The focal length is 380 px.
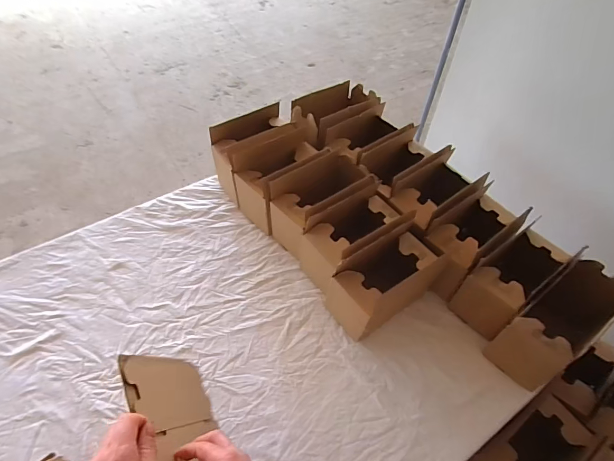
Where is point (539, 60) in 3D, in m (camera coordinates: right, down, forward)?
(0.625, -0.458, 1.025)

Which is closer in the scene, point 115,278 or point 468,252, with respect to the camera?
point 468,252

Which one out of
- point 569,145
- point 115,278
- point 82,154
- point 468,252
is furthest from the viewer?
point 82,154

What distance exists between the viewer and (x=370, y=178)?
31.66 inches

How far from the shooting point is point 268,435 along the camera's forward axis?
25.83 inches

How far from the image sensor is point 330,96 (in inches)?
38.81

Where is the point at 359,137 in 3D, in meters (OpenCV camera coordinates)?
(0.126, -0.225, 0.921)

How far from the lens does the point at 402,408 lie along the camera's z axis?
2.277ft

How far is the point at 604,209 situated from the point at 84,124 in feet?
8.149

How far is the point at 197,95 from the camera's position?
2441 mm

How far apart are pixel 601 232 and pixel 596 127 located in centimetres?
28.8

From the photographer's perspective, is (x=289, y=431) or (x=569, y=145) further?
(x=569, y=145)

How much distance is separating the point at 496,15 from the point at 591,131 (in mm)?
392

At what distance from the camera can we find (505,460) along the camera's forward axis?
70.7 centimetres

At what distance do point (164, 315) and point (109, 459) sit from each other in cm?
43.3

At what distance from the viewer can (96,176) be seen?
205.3 cm

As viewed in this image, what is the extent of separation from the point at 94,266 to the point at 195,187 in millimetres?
309

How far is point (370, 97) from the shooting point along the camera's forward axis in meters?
0.984

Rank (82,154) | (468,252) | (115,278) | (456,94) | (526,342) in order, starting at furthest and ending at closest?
(82,154)
(456,94)
(115,278)
(468,252)
(526,342)

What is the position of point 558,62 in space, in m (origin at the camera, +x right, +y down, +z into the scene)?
(0.654, -0.437, 0.994)

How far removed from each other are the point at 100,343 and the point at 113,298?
9.4 centimetres

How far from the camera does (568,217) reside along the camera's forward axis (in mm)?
1138

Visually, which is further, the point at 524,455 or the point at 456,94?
the point at 456,94
